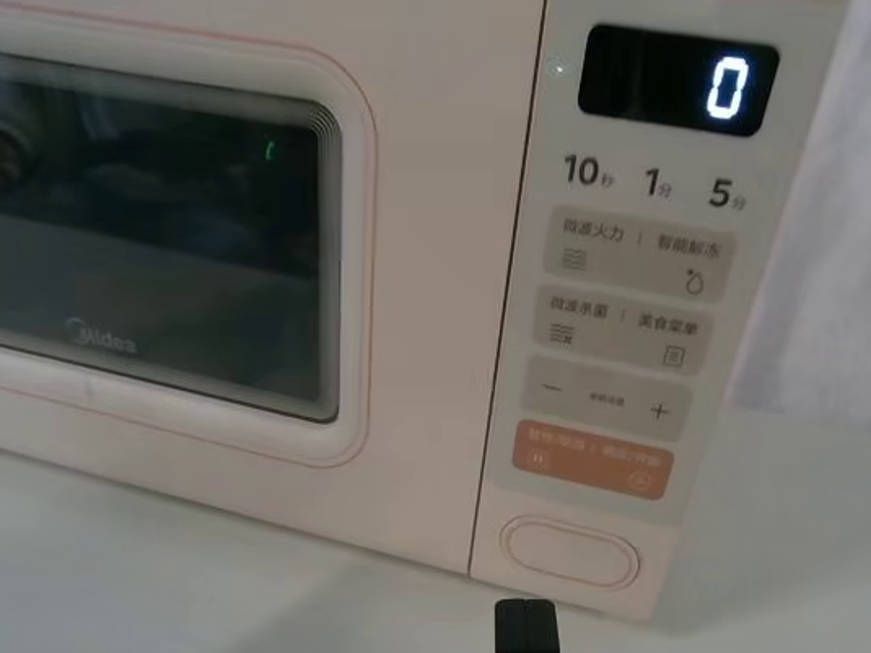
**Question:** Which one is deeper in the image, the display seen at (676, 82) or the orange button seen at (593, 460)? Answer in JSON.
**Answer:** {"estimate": "orange button"}

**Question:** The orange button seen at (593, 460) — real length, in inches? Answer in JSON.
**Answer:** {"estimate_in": 2.3}

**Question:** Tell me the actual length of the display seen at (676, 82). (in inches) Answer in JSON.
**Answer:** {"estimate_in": 2.1}

